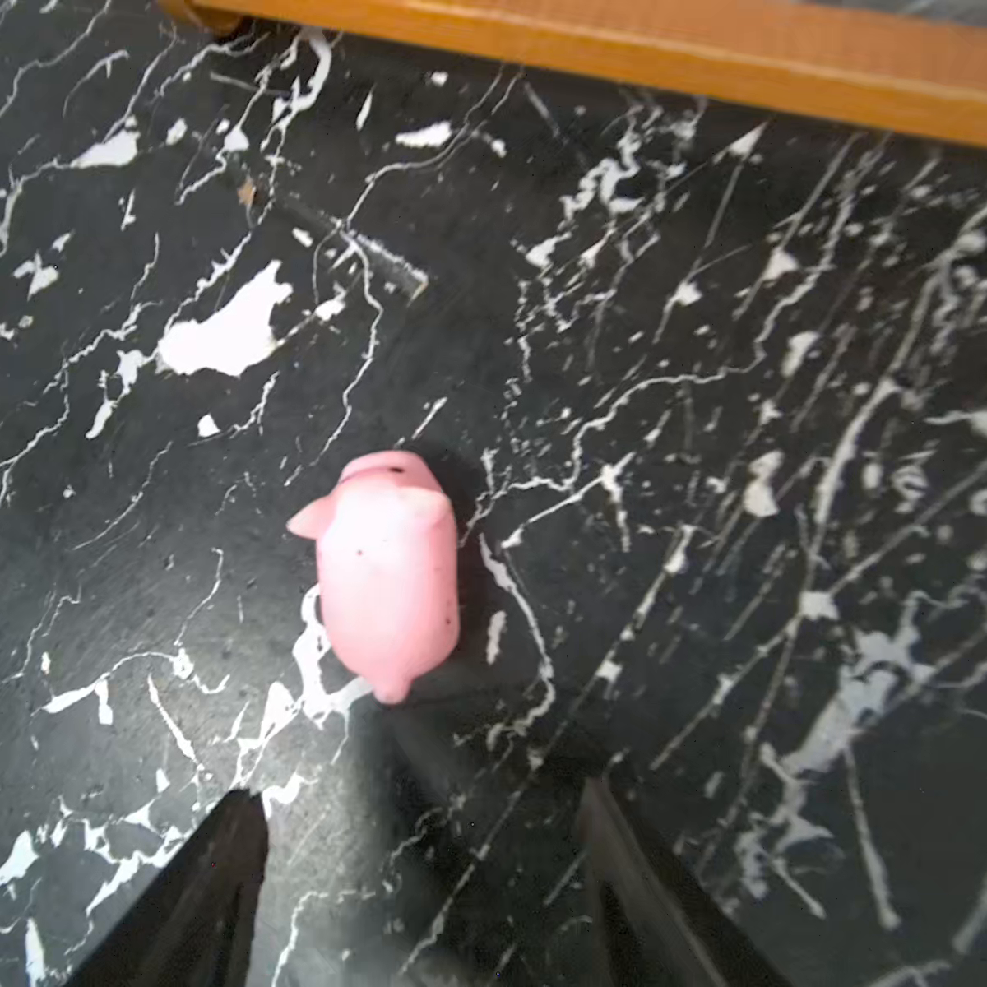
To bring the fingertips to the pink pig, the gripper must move one centimetre to the left, four centimetres up and three centimetres forward.
